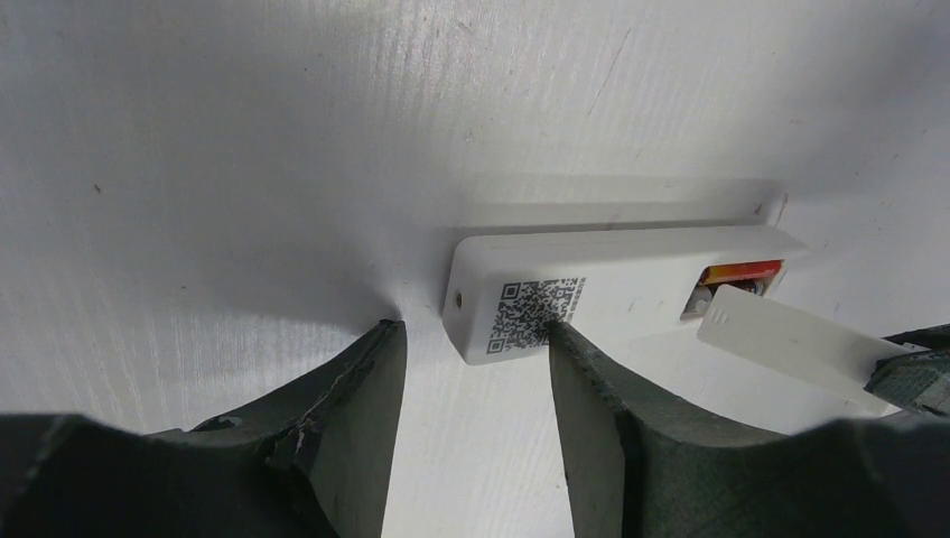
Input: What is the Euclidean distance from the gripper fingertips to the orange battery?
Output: around 112 millimetres
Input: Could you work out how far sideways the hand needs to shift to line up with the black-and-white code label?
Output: right: 18 millimetres
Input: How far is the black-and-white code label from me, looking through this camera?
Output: around 140 millimetres
